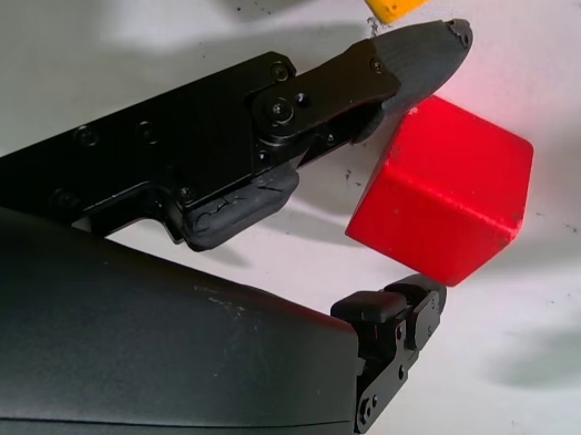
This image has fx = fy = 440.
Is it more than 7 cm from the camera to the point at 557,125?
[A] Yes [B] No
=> [A] Yes
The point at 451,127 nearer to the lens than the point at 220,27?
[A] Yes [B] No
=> [A] Yes
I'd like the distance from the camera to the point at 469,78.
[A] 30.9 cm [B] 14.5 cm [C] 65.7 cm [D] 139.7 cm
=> [B] 14.5 cm
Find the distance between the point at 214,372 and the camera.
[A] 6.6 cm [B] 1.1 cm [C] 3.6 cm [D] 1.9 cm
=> [A] 6.6 cm
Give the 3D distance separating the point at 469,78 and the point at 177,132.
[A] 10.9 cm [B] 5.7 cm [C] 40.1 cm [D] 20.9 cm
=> [A] 10.9 cm
